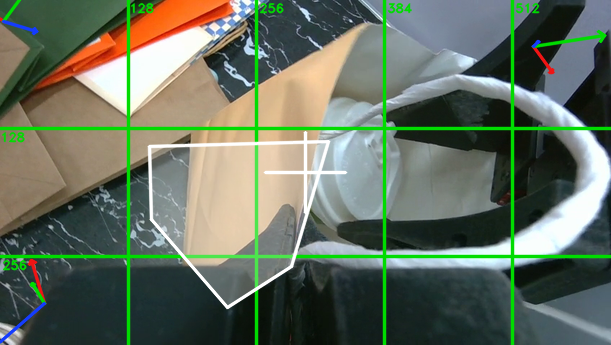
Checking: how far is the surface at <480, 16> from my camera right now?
52.3 centimetres

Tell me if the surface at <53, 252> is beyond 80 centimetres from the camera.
no

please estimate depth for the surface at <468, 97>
16.9 centimetres

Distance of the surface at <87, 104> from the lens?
34.9 centimetres

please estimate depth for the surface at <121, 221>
36.0 centimetres

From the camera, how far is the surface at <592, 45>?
45.7 centimetres

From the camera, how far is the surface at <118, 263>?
34.9 centimetres

